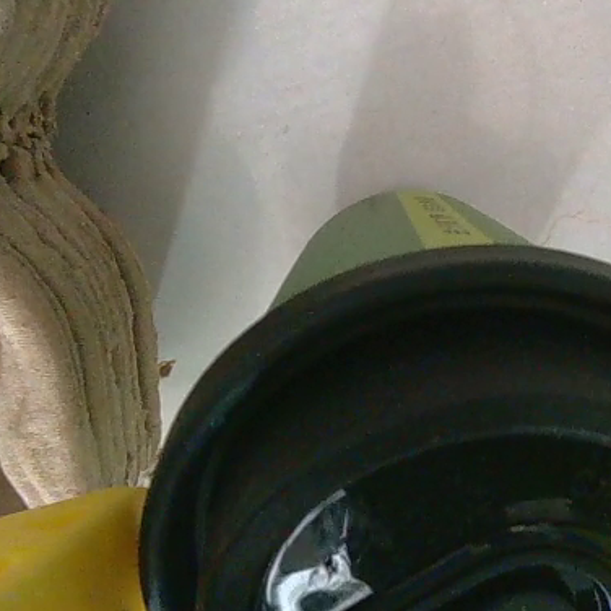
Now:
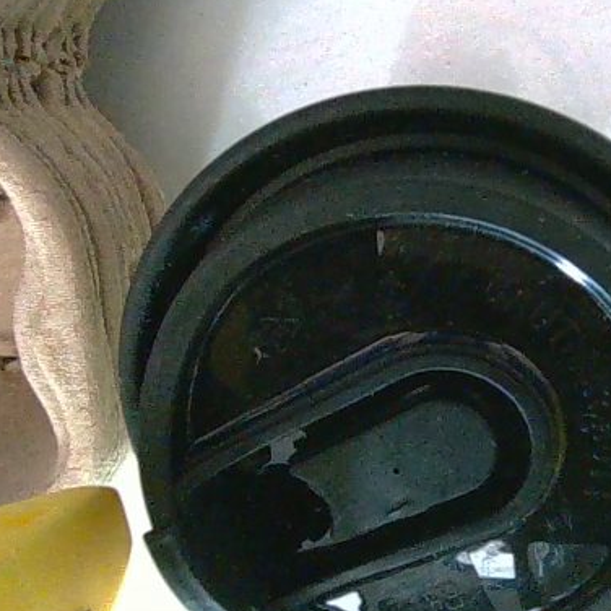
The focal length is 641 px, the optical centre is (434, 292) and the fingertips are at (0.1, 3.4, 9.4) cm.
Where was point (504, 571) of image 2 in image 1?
out of view
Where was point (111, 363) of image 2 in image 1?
[97, 456]
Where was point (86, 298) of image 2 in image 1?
[71, 400]
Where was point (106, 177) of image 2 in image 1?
[84, 262]
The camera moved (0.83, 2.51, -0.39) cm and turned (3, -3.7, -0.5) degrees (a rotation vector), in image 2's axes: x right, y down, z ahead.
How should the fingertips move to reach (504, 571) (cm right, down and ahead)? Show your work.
Same point in image 1: out of view, so can't triangulate
Depth: about 8.6 cm
Right of the camera = (x - centre x) * depth / focal length = (504 - 434) * 8.6 / 641 = 0.9 cm
Down from the camera = (y - centre y) * depth / focal length = (571 - 292) * 8.6 / 641 = 3.7 cm
Offset = (right, down, depth) - fingertips = (0.9, 3.7, 8.6) - (0.1, 3.4, 9.4) = (0.8, 0.3, -0.8) cm
Between the fingers? yes
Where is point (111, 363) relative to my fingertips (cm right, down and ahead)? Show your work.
Same point in image 1: (97, 456)
Lens distortion: small
Without the rotation = (97, 456) rotated by (-3, 3.7, 0.5) degrees = (142, 484)
Shift in y = 484 - 363 = 121 px
Pixels from centre = 484 - 292 = 192 px
Depth = (focal length * move down - pixels from centre * move ahead) / shift = (641 * 2.51 - 192 * (-0.39)) / 121 = (1608.91 - (-74.88)) / 121 = 1683.79 / 121 = 13.9 cm
Right of the camera = (x - centre x) * depth / focal length = (111 - 434) * 13.9 / 641 = -7.0 cm
Down from the camera = (y - centre y) * depth / focal length = (363 - 292) * 13.9 / 641 = 1.5 cm
Offset = (right, down, depth) - fingertips = (-7.0, 1.5, 13.9) - (0.1, 3.4, 9.4) = (-7.1, -1.9, 4.5) cm
Between the fingers? no
